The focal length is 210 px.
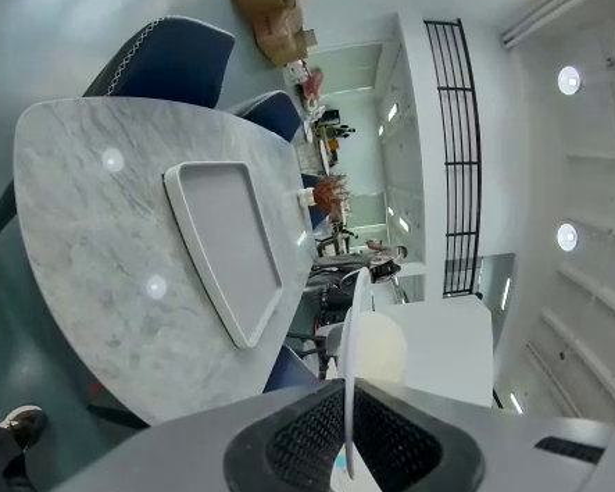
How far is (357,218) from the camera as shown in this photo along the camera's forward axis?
7081 mm

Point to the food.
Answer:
(376, 348)

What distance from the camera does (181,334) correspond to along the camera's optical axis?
0.29 meters

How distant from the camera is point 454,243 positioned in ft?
12.35

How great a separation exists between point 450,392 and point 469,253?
3.01 meters

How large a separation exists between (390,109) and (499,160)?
3012 mm

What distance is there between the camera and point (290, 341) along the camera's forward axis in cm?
231.8

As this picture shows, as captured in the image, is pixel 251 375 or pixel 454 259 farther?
pixel 454 259

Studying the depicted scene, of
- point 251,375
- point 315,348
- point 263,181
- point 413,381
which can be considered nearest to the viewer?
point 251,375

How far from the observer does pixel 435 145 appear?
3.33 m

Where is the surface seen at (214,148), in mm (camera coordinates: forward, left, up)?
(451, 211, 221)

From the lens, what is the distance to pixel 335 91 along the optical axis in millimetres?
5978

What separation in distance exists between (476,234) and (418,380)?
318.6 centimetres

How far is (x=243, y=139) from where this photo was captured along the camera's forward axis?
1.908 ft

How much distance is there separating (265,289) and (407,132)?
491.9 cm

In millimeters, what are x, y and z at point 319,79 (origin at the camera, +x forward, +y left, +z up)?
(4833, -175, 4328)

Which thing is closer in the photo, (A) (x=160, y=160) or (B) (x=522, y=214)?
(A) (x=160, y=160)

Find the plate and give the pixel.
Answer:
[351,334]

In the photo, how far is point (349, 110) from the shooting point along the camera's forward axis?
6088 mm
